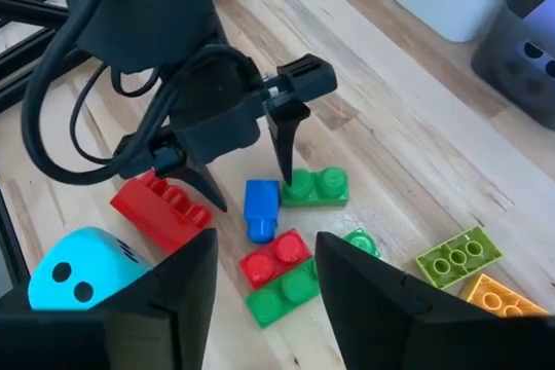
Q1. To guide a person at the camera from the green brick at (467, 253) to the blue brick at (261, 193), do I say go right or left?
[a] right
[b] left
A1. [b]

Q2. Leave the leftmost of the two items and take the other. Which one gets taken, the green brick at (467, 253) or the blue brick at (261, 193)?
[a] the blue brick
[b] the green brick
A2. [b]

